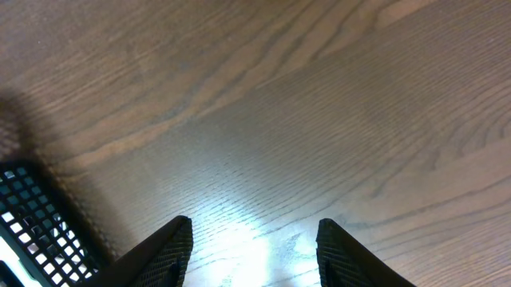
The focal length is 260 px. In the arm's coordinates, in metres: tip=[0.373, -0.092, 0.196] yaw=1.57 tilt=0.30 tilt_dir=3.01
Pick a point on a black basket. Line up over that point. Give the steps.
Black basket: pixel (45, 233)
Spot straight below the gripper: (246, 148)
Error right in the image ≈ -0.204 m
Error up in the image ≈ -0.081 m
Image right, in the arm's axes = (cos(yaw), sin(yaw)) = (cos(1.57), sin(1.57)) = (0.001, 1.000)
Image up, in the arm's axes = (-sin(yaw), cos(yaw)) = (-1.000, 0.001)
Move = error right × image right + error up × image up = -0.204 × (0.001, 1.000) + (-0.081) × (-1.000, 0.001) = (0.081, -0.204) m
Target = tip + move = (0.373, -0.092) + (0.081, -0.204) = (0.454, -0.296) m
Length of the move = √(0.081² + (-0.204)²) = 0.219 m
Already lined up (within 0.02 m)? 0.219 ≥ 0.02, so no
